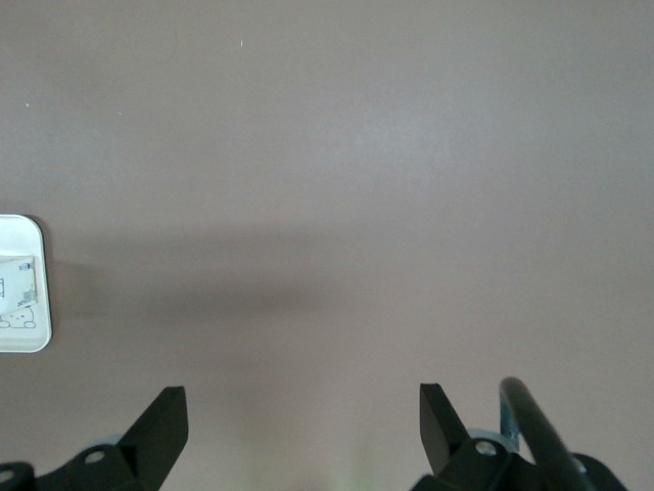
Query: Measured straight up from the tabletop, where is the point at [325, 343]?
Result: It's 0.0 cm up.
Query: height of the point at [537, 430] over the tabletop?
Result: It's 49.5 cm up.
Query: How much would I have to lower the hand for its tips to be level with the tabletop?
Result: The drop is 44.4 cm.
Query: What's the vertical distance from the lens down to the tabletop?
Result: The camera is at 59.4 cm.
